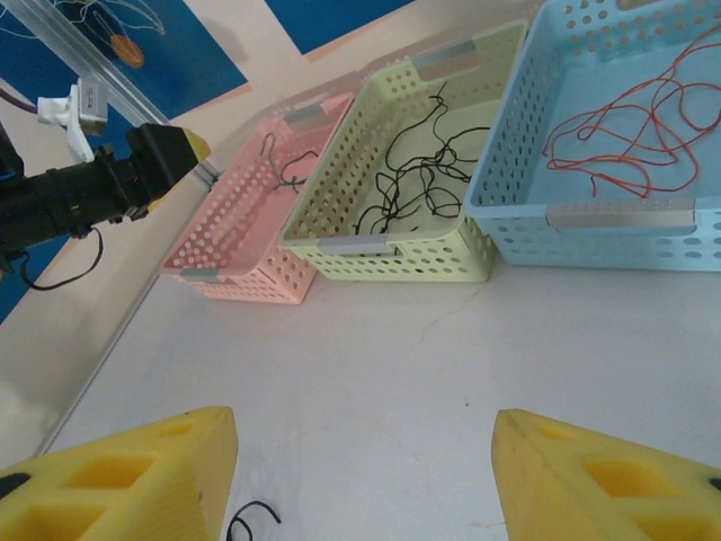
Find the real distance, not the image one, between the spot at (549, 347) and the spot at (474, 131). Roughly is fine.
12 inches

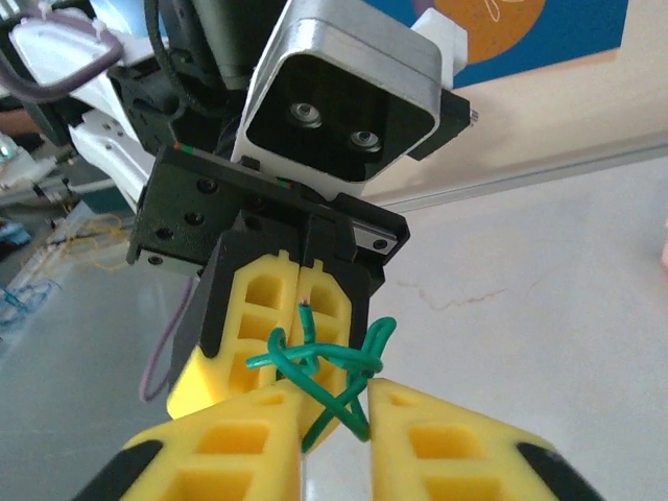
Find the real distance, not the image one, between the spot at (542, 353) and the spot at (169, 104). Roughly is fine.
15 inches

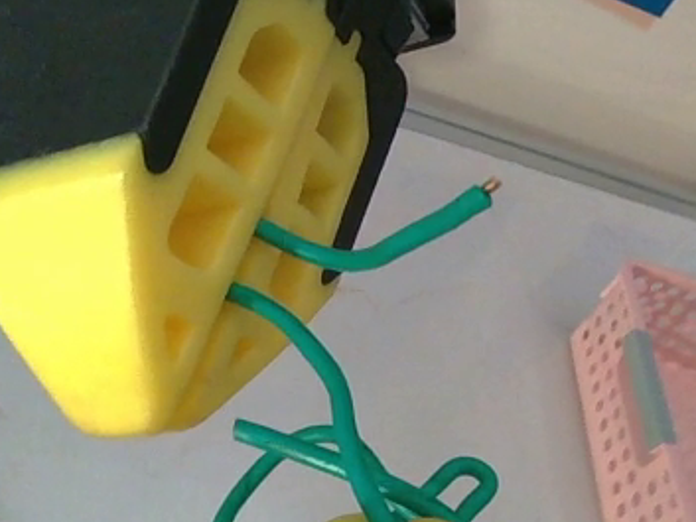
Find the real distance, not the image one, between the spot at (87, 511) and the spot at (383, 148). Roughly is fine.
12 inches

